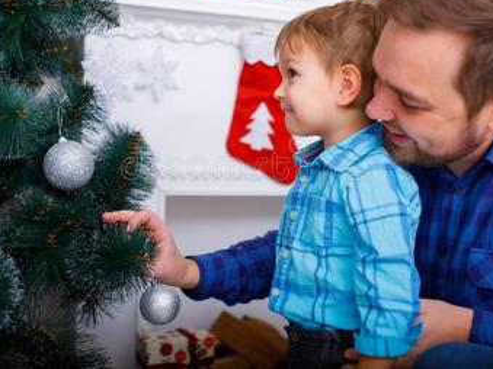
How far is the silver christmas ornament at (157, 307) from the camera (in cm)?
118.1
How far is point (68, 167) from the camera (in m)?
1.030
